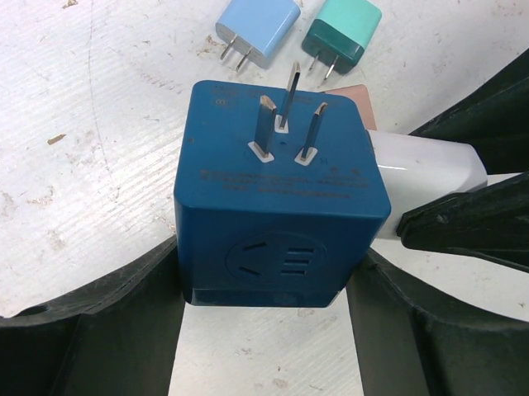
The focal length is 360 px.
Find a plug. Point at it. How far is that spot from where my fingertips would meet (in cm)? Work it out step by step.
Where the fingertips would meet: at (267, 243), depth ≈ 14.9 cm
Plug: at (283, 208), depth ≈ 9.3 cm
Forward = object depth − fingertip depth = 9.3 − 14.9 = -5.6 cm
Right of the fingertips ≈ 0.6 cm
Down from the fingertips ≈ -1.5 cm
Distance = √(forward² + right² + down²) = √((-5.6)² + 0.6² + (-1.5)²) = 5.8 cm
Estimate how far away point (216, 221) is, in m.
0.09
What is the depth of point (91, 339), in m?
0.07
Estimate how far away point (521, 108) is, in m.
0.13
